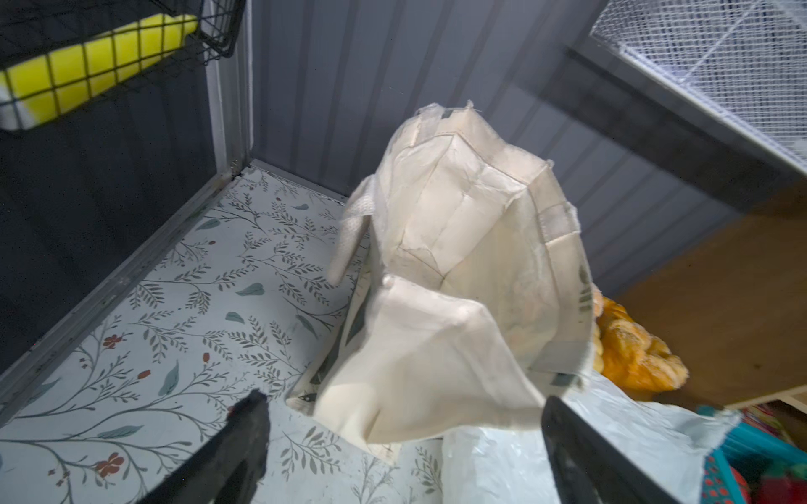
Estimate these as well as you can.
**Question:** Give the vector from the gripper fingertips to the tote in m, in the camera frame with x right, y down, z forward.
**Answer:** (0.034, -0.004, 0.069)

